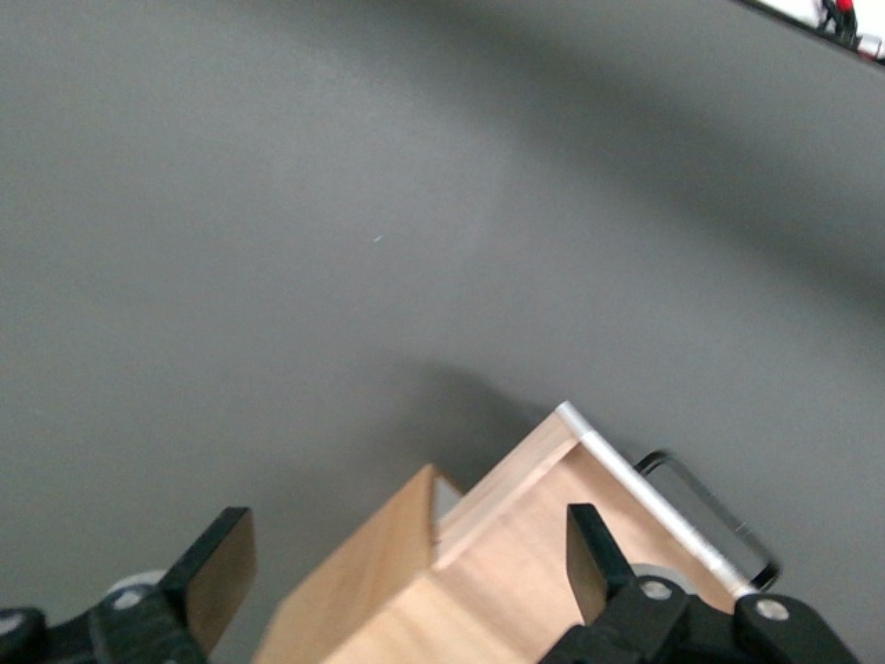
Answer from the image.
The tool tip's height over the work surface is 42 cm.
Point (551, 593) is 13 cm above the work surface.
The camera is 57 cm above the work surface.
